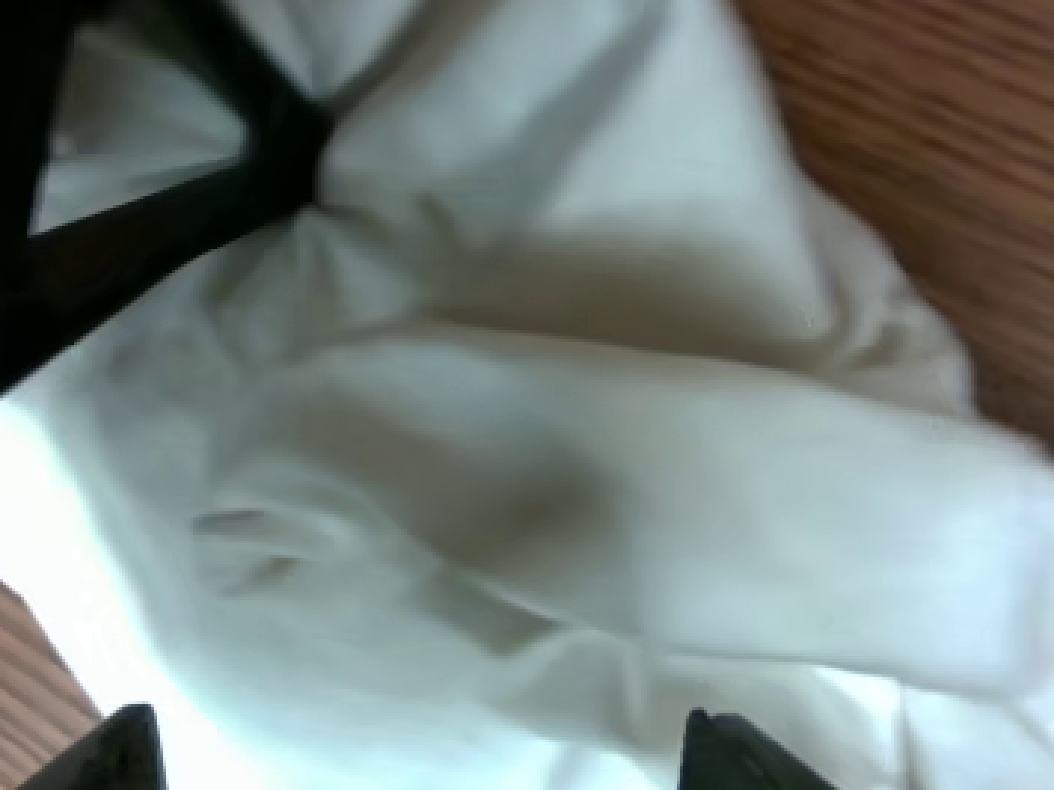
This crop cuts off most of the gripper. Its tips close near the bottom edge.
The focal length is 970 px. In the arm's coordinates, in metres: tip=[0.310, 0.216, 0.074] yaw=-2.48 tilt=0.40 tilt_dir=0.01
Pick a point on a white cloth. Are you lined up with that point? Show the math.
White cloth: pixel (524, 467)
Where the gripper would land: (547, 591)
Error right in the image ~ -0.004 m
Error up in the image ~ 0.017 m
Image right, in the arm's axes = (cos(yaw), sin(yaw)) = (cos(-2.48), sin(-2.48)) = (-0.789, -0.614)
Image up, in the arm's axes = (-sin(yaw), cos(yaw)) = (0.614, -0.789)
Move = error right * image right + error up * image up = -0.004 * (-0.789, -0.614) + 0.017 * (0.614, -0.789) = (0.014, -0.011) m
New position = tip + move = (0.310, 0.216) + (0.014, -0.011) = (0.324, 0.205) m
Length of the move = sqrt(0.014**2 + (-0.011)**2) = 0.018 m
Lined up (within 0.02 m)? 0.018 < 0.02, so yes
